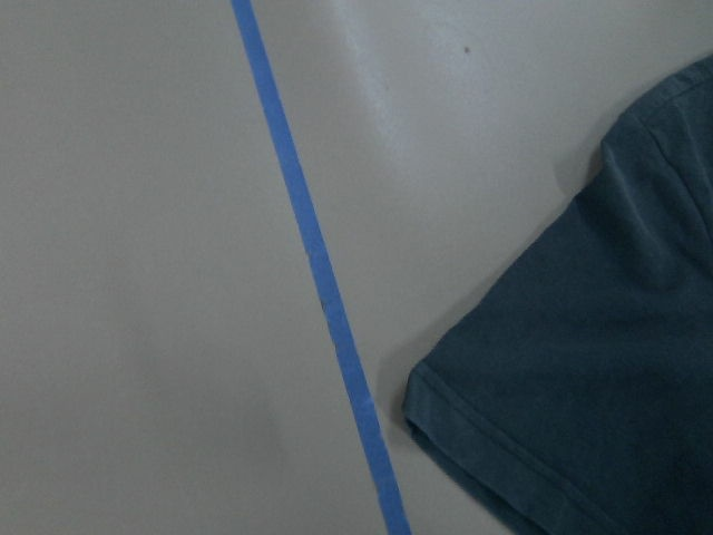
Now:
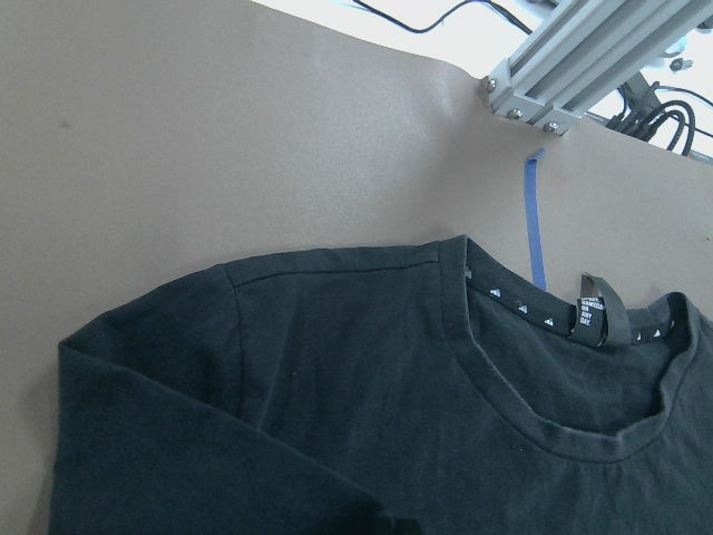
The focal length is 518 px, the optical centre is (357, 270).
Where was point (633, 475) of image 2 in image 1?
out of view
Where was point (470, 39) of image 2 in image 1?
out of view
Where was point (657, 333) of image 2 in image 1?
out of view
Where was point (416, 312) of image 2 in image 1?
out of view
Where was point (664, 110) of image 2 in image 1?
out of view
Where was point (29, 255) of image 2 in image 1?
[505, 154]
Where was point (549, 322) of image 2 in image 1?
out of view
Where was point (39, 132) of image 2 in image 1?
[454, 63]
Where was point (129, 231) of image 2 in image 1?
[547, 113]
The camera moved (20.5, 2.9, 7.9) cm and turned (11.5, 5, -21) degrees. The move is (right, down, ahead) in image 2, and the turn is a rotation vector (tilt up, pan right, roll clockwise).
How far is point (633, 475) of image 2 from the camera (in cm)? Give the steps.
Match in image 1: out of view, so can't triangulate
Depth by eye ≈ 30.4 cm
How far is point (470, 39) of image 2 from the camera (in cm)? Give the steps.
Match in image 1: out of view, so can't triangulate
Depth by eye ≈ 55.2 cm
